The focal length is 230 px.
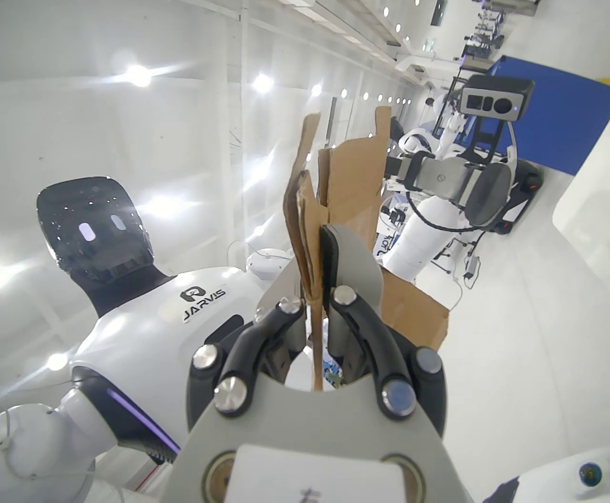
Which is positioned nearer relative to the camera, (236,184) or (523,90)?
(523,90)

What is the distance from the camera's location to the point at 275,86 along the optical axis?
4.366 metres

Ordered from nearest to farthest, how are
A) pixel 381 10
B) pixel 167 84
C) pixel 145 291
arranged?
pixel 145 291 → pixel 167 84 → pixel 381 10

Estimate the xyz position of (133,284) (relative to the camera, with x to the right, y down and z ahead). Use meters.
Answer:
(-0.343, 0.086, 0.400)

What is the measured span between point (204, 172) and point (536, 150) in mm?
4036

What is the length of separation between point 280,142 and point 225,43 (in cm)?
203.3

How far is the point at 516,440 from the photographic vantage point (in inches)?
34.99

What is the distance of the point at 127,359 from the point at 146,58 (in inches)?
151.05

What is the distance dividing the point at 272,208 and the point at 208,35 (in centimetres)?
336.2

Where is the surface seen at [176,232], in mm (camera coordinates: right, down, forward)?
(-2356, -96, 3703)

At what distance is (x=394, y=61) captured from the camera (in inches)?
248.89

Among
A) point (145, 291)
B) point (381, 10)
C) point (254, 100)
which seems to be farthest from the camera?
point (381, 10)

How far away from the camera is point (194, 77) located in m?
3.134

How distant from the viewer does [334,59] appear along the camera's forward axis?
17.706 feet

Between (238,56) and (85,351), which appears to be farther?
(238,56)

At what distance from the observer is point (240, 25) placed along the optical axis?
338.0cm

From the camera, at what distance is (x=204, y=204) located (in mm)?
3940

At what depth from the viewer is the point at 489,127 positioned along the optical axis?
291mm

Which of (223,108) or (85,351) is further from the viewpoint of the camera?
(223,108)

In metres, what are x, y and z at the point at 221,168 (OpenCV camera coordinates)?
(-1.661, -1.228, 3.947)

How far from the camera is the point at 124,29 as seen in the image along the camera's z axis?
228.1 cm

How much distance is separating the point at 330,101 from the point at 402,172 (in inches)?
261.04

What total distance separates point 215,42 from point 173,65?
0.773m
